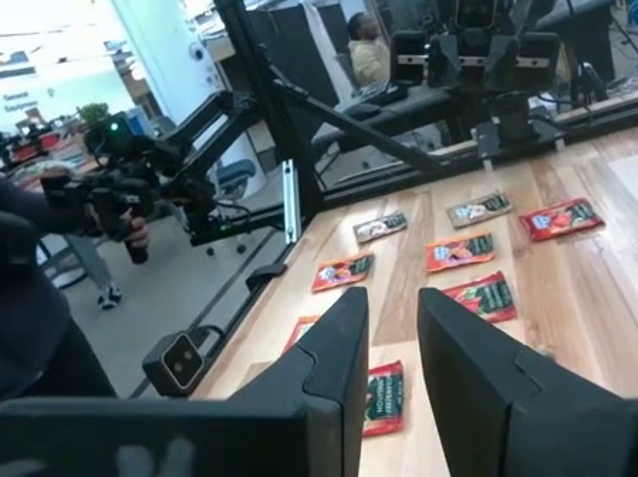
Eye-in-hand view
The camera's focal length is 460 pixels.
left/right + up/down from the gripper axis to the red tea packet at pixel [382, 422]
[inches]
right: 0.5, then down: 7.6
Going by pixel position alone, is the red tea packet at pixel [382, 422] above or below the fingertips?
below
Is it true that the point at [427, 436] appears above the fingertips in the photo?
no
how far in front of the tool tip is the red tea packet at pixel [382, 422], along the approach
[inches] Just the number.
6.5
